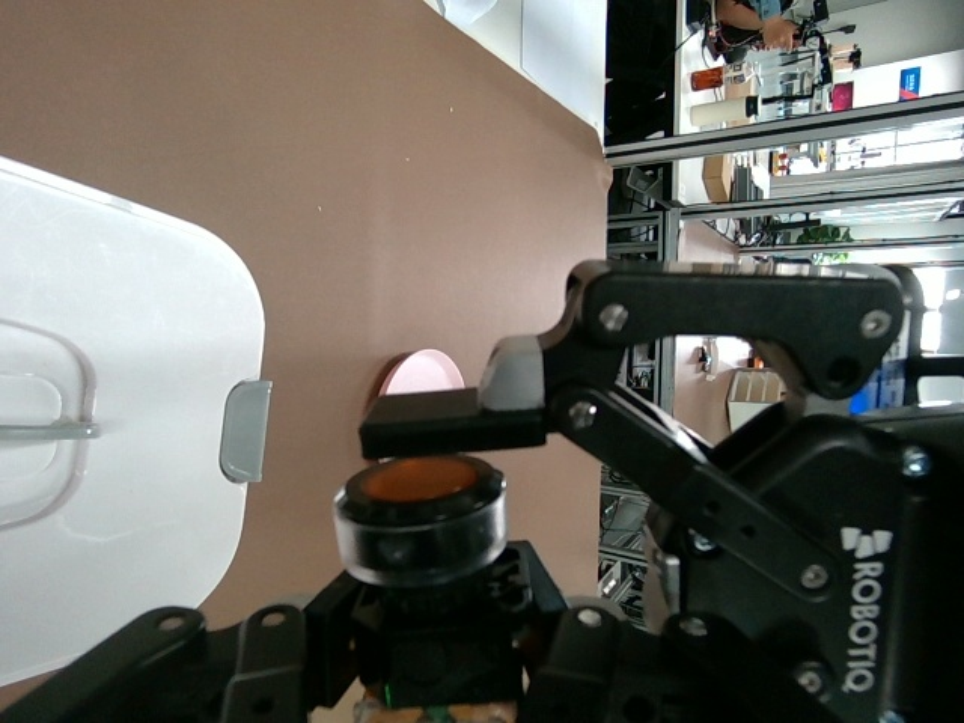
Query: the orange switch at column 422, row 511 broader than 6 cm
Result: no
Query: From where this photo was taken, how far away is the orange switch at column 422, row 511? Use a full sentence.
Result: From where the picture was taken, the orange switch at column 422, row 511 is about 11.2 cm away.
